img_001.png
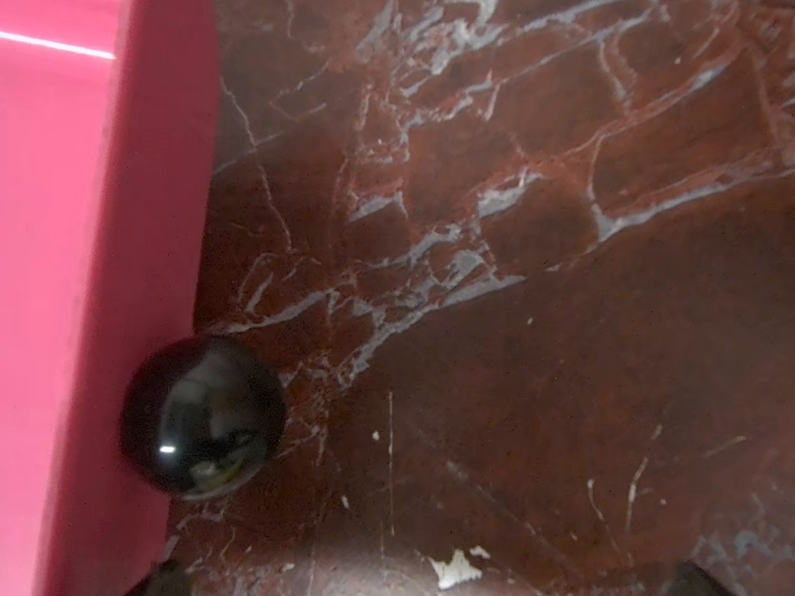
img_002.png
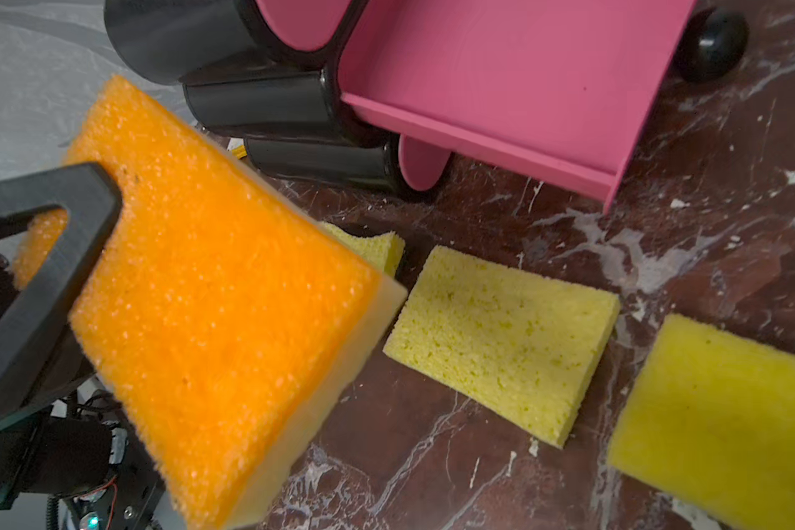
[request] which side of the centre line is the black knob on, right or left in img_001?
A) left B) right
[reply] A
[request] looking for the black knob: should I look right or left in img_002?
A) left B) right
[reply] B
